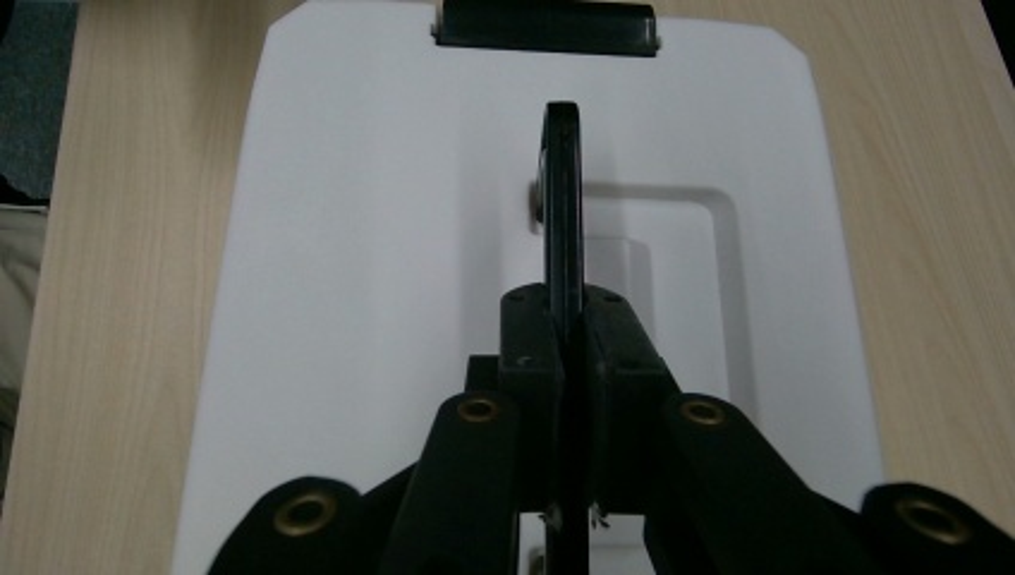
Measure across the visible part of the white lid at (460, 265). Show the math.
Physical size ≈ 16.9 cm
Endpoints: (218, 291), (839, 225)
Size in the image = √((839 - 218)² + (291 - 225)²) = 624 px
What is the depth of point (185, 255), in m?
0.28
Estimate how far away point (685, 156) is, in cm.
15.3
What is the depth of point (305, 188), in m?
0.13
